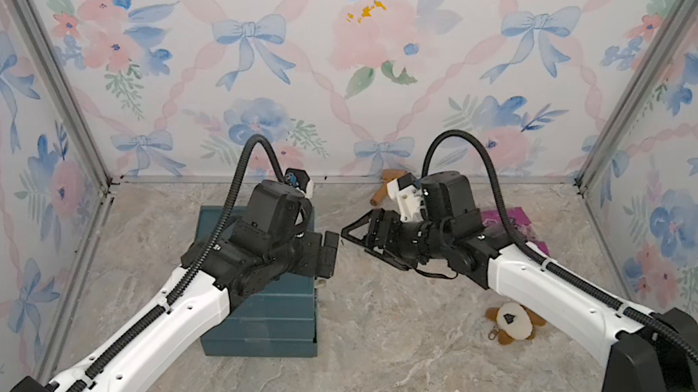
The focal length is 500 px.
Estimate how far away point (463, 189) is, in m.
0.684
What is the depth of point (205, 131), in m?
1.161
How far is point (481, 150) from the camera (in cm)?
67.9
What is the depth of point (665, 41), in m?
0.957
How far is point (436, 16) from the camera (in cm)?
96.0
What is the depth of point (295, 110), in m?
1.123
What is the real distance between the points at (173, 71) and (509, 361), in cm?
87.9
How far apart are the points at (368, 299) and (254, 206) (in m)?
0.495
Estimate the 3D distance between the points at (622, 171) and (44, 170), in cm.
125.1
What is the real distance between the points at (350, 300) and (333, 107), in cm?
42.8
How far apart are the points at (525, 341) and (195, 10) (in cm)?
88.9
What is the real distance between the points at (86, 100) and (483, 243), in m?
0.891
